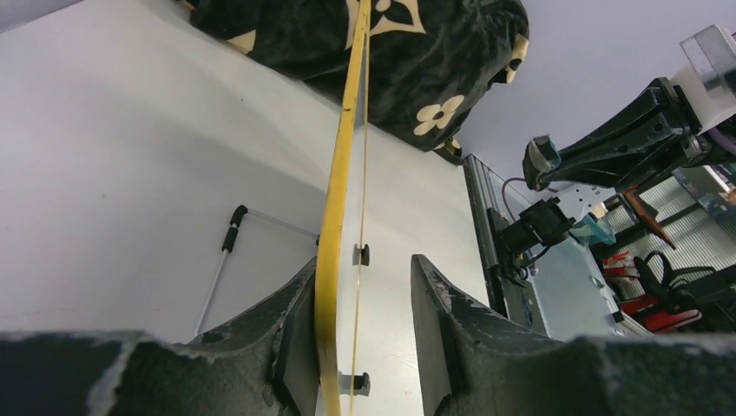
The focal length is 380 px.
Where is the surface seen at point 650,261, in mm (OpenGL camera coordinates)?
(2638, -494, -3544)

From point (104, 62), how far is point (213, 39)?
189mm

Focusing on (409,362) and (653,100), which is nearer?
(653,100)

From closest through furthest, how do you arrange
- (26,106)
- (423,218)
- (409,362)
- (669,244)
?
(26,106), (409,362), (423,218), (669,244)

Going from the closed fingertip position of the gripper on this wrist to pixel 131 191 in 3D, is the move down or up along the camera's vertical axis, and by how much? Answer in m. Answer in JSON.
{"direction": "up", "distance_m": 0.035}

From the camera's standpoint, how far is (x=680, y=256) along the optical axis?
3480 mm

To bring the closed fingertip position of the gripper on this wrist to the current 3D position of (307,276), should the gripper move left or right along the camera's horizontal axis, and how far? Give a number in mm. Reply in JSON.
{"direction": "left", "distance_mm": 18}

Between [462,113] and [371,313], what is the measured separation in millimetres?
492

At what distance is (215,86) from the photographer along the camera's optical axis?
50.1 cm

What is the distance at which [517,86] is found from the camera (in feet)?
2.921

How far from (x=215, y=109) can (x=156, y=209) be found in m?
0.180

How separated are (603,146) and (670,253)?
4.144 meters

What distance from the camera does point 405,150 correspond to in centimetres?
77.6

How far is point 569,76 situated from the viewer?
873 mm

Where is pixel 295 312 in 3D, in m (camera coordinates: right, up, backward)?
(-0.018, -0.024, -0.086)

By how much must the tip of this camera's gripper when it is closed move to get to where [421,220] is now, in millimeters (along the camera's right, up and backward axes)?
(83, 0, -500)

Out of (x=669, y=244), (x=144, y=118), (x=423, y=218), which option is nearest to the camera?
(x=144, y=118)

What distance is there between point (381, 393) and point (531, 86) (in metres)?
0.789

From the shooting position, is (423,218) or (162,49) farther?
(423,218)

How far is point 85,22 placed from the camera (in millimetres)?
419

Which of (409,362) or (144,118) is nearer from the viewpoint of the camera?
(144,118)

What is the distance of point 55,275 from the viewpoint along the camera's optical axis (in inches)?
10.54

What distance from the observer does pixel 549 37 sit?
2.657 feet

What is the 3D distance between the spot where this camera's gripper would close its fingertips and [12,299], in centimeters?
25.9

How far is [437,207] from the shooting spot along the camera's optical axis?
0.718m

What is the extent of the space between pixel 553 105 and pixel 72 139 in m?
0.948

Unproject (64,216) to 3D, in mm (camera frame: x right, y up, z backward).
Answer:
(-245, -5, -294)
